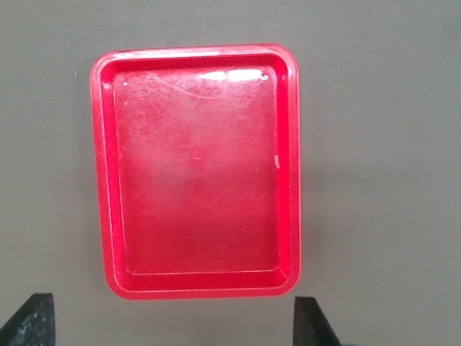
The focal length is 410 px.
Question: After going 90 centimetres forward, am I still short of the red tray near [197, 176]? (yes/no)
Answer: no

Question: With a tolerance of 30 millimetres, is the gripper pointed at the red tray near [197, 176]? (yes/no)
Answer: yes

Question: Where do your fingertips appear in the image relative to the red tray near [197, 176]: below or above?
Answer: below

